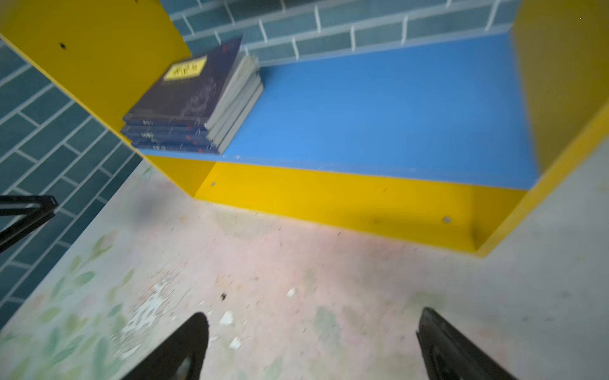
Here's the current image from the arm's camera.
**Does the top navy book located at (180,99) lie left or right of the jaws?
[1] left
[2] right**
[1]

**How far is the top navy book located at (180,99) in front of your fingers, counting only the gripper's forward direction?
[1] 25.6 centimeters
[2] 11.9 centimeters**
[1]

